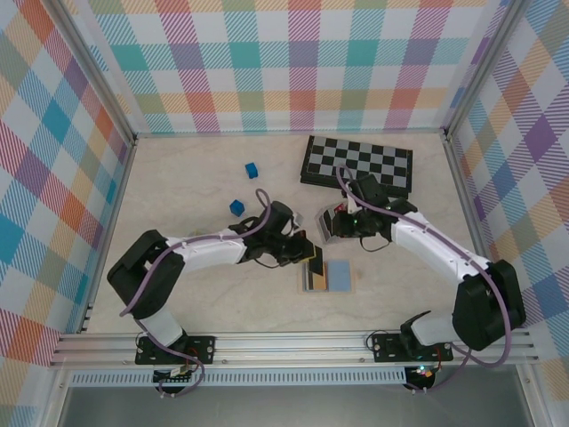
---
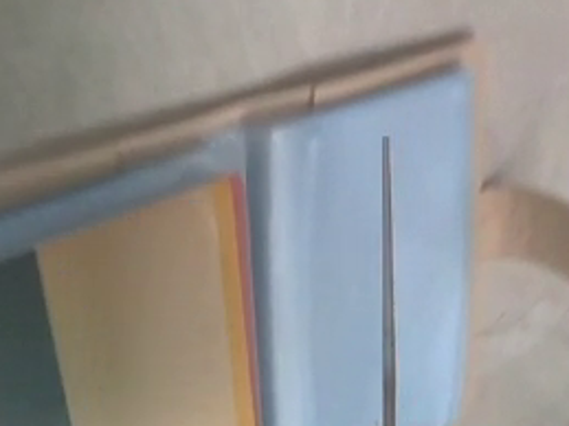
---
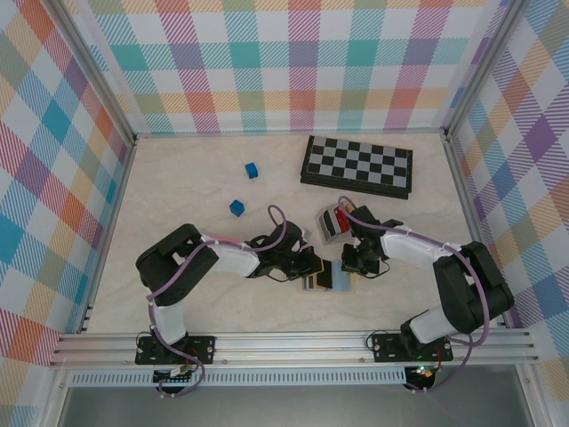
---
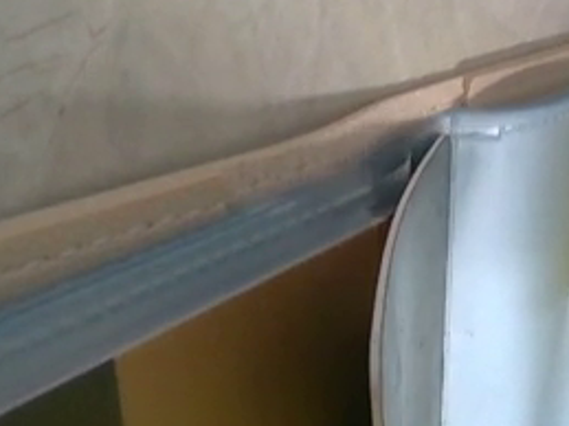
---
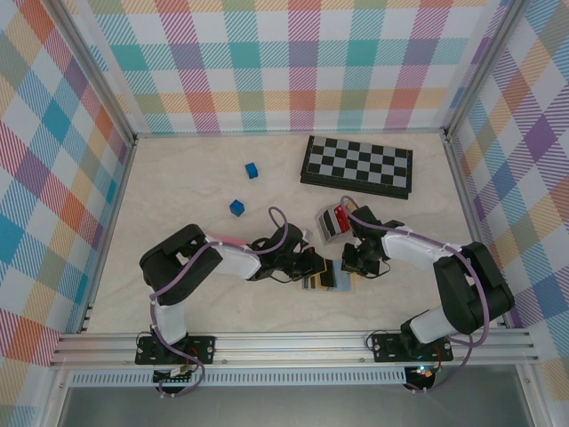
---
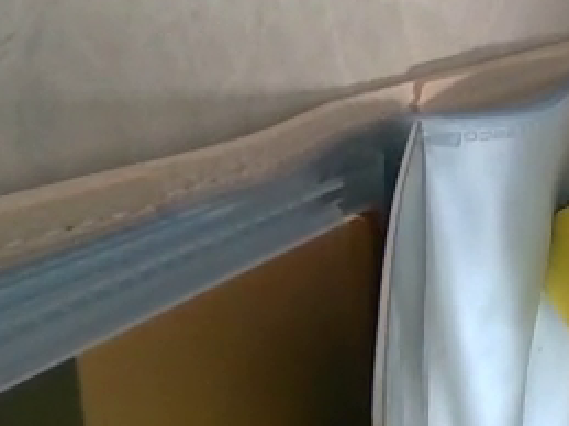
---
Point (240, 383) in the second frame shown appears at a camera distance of 16.9 centimeters.
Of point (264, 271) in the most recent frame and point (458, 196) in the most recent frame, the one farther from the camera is point (458, 196) in the most recent frame.
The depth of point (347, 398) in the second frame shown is 20.1 centimeters.
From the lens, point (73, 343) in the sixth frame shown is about 7.7 centimeters away.
